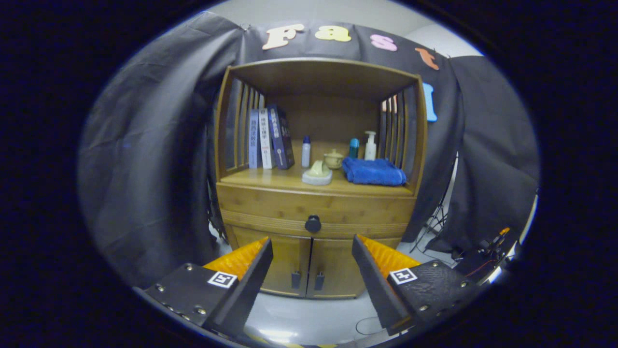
is the pale soap dish seen at column 317, row 174 more distant from the lens than the surface at column 432, row 136
True or false?
=> false
Is the small lidded pot seen at column 333, row 158 or the folded blue towel seen at column 374, row 171 the nearer one?
=> Going with the folded blue towel.
the depth at the pump bottle seen at column 370, row 145?
=> 0.593 m, roughly.
What distance separates the surface at column 245, row 102 from the camera?
=> Looks like 0.456 m.
Let me know the depth of the small white bottle seen at column 306, row 152.
=> The small white bottle seen at column 306, row 152 sits about 0.606 m away.
Report the depth difference of the surface at column 286, row 261 with respect to the drawer seen at column 316, row 210.
=> The gap is 0.067 m.
Which one is closer to the lens, the surface at column 406, row 198 or the surface at column 397, row 127, in this image?
=> The surface at column 406, row 198 is in front.
